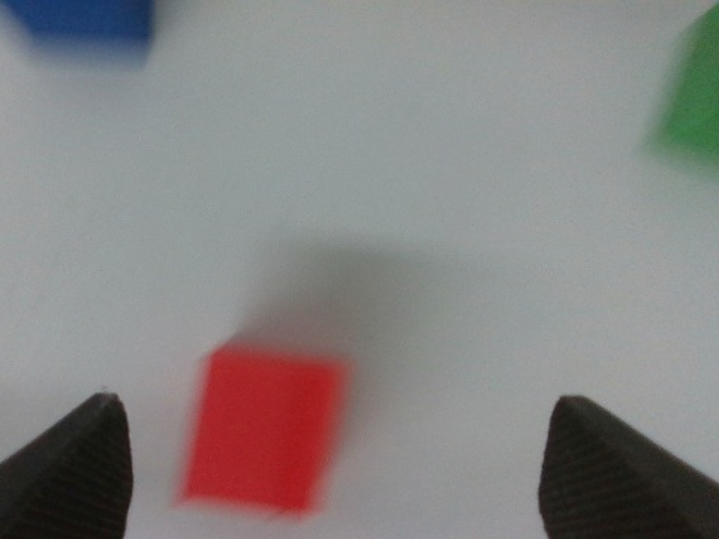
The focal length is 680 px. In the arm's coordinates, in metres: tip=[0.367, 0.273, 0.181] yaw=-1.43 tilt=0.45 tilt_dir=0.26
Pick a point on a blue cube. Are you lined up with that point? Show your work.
Blue cube: at (75, 23)
Going straight down, the gripper lands at: (337, 390)
Gap right in the image ≈ -0.102 m
Gap up in the image ≈ 0.140 m
Image right, in the arm's axes = (cos(yaw), sin(yaw)) = (cos(-1.43), sin(-1.43)) = (0.140, -0.990)
Image up, in the arm's axes = (-sin(yaw), cos(yaw)) = (0.990, 0.140)
Move = gap right × image right + gap up × image up = -0.102 × (0.140, -0.990) + 0.140 × (0.990, 0.140) = (0.124, 0.121) m
Goal = tip + move = (0.367, 0.273) + (0.124, 0.121) = (0.491, 0.394) m
Distance to move = √(0.124² + 0.121²) = 0.173 m
Lined up (within 0.02 m)? 0.173 ≥ 0.02, so no
